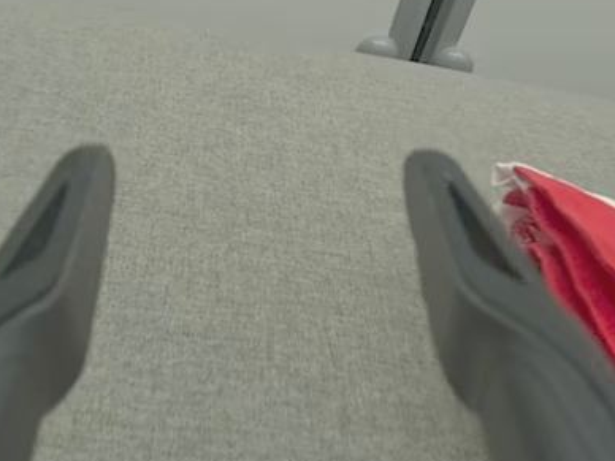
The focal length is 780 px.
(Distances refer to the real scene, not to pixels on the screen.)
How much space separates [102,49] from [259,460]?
21.6 centimetres

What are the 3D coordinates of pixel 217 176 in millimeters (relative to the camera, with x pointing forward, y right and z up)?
(286, -33, 21)

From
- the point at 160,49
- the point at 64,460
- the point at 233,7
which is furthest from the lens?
the point at 233,7

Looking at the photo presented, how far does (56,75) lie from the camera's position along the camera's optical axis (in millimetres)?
319

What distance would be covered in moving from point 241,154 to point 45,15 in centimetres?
14.2

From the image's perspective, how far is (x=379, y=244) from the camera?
0.277 m

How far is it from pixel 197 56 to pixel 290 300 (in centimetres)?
16.3

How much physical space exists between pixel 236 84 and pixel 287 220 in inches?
3.86

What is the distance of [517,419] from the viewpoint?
0.074 metres

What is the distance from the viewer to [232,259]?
25.4 centimetres

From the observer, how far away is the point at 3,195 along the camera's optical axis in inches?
9.97

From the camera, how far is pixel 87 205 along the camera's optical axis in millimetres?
93

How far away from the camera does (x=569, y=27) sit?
721mm

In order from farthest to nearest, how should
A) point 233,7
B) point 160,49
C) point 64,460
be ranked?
point 233,7, point 160,49, point 64,460

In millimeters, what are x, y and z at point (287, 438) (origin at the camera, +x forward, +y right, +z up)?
(211, -5, -53)

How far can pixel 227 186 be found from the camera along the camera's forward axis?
28.2 cm

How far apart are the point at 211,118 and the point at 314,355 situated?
0.410 feet

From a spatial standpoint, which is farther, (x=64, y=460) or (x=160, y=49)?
(x=160, y=49)

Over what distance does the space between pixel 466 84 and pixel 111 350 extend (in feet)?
0.852

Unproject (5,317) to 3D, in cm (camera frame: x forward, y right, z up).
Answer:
(7.8, -3.0, -0.8)

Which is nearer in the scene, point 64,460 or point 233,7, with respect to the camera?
point 64,460

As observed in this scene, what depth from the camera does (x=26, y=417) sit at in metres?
0.077
